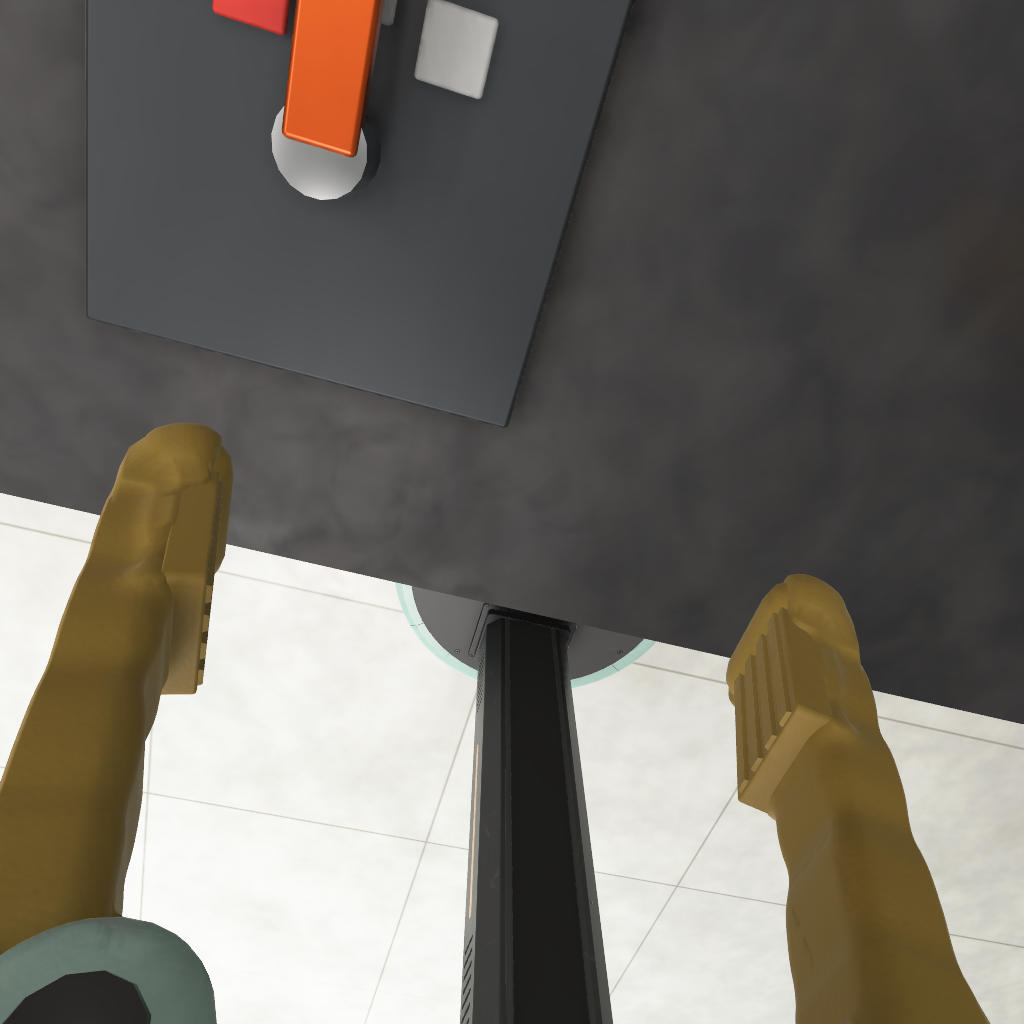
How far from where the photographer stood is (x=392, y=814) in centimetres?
150.2

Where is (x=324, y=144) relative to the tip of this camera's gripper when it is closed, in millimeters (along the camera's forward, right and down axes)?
(66, -52, -117)

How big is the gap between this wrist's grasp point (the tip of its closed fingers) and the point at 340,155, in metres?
0.14

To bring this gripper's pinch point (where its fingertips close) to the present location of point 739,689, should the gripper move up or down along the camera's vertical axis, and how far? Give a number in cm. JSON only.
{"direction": "down", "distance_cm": 2.4}

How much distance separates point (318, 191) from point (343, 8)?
0.154 ft

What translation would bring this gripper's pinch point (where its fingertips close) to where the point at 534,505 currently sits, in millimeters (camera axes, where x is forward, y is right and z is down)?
(168, 12, -13)

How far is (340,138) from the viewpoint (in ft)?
0.66

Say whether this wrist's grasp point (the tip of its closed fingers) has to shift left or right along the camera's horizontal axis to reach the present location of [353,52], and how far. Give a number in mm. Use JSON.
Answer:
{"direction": "left", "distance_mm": 41}

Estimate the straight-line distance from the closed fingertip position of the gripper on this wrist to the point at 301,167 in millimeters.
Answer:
146

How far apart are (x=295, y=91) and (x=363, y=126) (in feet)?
0.07

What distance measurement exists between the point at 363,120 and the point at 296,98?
1.9 cm

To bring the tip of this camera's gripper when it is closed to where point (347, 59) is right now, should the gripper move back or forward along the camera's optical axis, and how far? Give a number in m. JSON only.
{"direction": "forward", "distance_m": 0.057}

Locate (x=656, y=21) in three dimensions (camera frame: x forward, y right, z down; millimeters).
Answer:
(223, 46, -157)

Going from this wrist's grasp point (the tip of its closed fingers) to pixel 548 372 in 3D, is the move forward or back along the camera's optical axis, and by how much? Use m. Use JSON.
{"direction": "forward", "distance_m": 0.140}

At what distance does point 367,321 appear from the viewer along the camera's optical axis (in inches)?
10.00

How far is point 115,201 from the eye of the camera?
235 mm

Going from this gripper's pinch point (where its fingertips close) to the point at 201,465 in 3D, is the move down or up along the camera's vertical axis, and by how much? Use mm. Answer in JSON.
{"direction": "up", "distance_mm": 18}

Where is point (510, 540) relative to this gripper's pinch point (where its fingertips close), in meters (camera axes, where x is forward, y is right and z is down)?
(0.176, 0.002, 0.003)

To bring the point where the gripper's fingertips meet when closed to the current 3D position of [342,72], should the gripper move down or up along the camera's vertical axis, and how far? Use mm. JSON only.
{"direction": "up", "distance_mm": 133}

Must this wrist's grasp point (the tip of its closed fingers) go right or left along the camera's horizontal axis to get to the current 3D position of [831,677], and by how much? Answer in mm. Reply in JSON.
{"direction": "right", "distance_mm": 54}
